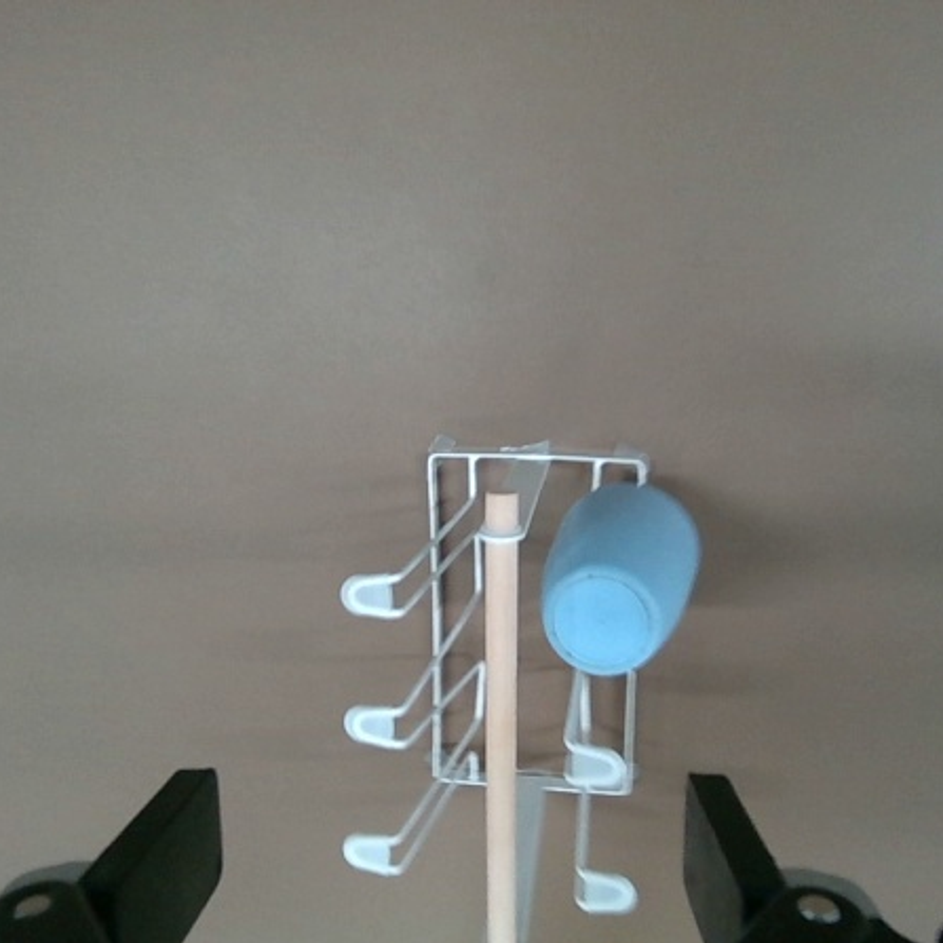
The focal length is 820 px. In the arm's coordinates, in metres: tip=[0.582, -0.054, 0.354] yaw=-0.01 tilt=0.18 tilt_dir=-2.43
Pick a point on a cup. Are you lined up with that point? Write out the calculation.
Cup: pixel (619, 583)
Spot straight below the gripper: (565, 495)
Error right in the picture ~ 0.033 m
Error up in the picture ~ -0.007 m
Picture right, in the arm's axes = (cos(yaw), sin(yaw)) = (cos(-0.01), sin(-0.01)) = (1.000, -0.010)
Picture up, in the arm's axes = (-sin(yaw), cos(yaw)) = (0.010, 1.000)
Move = error right * picture right + error up * picture up = 0.033 * (1.000, -0.010) + (-0.007) * (0.010, 1.000) = (0.033, -0.007) m
New position = tip + move = (0.582, -0.054) + (0.033, -0.007) = (0.615, -0.061) m
Distance to move = sqrt(0.033**2 + (-0.007)**2) = 0.034 m
Lined up (within 0.02 m)? 0.034 >= 0.02, so no
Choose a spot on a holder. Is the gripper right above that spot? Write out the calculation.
Holder: pixel (501, 697)
Spot straight below the gripper: (565, 495)
Error right in the picture ~ -0.017 m
Error up in the picture ~ -0.056 m
Picture right, in the arm's axes = (cos(yaw), sin(yaw)) = (cos(-0.01), sin(-0.01)) = (1.000, -0.010)
Picture up, in the arm's axes = (-sin(yaw), cos(yaw)) = (0.010, 1.000)
Move = error right * picture right + error up * picture up = -0.017 * (1.000, -0.010) + (-0.056) * (0.010, 1.000) = (-0.018, -0.056) m
New position = tip + move = (0.582, -0.054) + (-0.018, -0.056) = (0.564, -0.110) m
Distance to move = sqrt((-0.018)**2 + (-0.056)**2) = 0.059 m
Lined up (within 0.02 m)? 0.059 >= 0.02, so no
